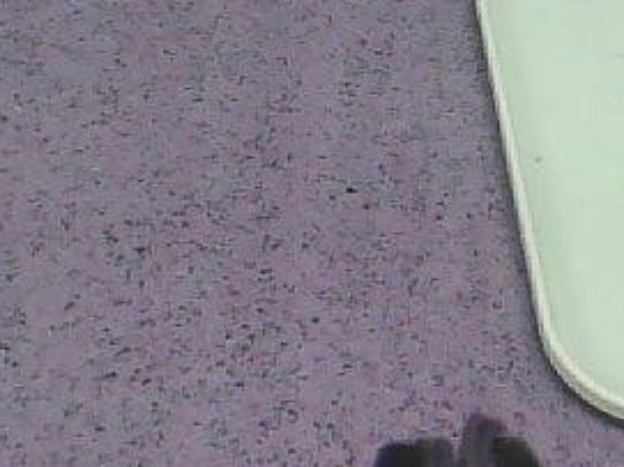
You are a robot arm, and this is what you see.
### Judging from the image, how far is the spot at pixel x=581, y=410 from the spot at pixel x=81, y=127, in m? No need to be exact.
~0.19 meters

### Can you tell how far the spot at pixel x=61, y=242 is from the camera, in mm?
~360 millimeters

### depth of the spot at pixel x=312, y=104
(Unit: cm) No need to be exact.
~41 centimeters

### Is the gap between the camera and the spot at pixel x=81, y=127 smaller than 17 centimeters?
No

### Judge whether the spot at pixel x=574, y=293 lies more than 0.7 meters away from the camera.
No

